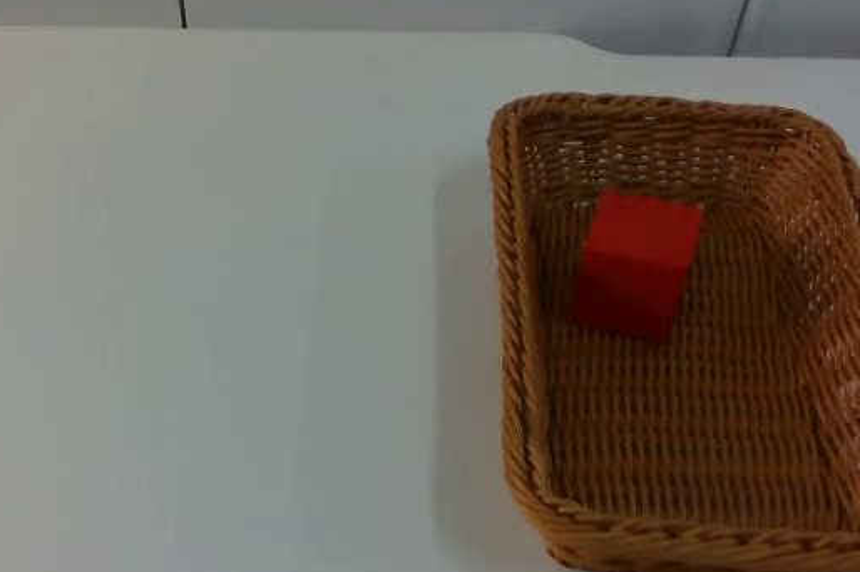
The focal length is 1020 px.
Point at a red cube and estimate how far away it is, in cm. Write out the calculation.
Pixel: (638, 253)
Edges: (621, 332), (650, 196)
Apparent size = sqrt((650 - 621)^2 + (332 - 196)^2) = 139 px
True size: about 6.8 cm
Depth = focal length * true size / apparent size = 1020 * 6.8 / 139 = 49.9 cm
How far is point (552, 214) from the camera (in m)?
0.588
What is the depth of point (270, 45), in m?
0.722
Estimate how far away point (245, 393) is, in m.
0.514
